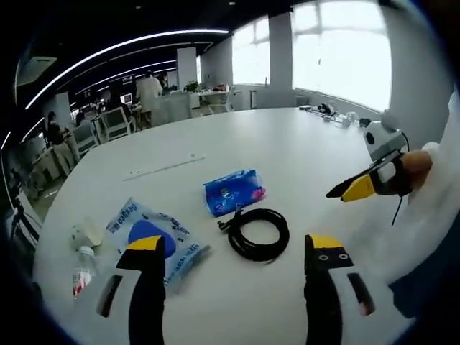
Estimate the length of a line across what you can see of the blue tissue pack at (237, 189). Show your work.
Actual size ≈ 13.1 cm
Edge pixels: (206, 202), (260, 181)
Size in pixels = √((260 - 206)² + (202 - 181)²) = 58 px
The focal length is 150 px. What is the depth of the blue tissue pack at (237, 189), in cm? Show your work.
Depth = focal length · actual size / size in pixels = 150 · 13.1 / 58 = 33.9 cm
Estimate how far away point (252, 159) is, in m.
0.472
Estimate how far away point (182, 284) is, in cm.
17.0
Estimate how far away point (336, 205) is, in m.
0.288
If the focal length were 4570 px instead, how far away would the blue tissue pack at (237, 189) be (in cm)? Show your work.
Depth = focal length · actual size / size in pixels = 4570 · 13.1 / 58 = 1032.2 cm
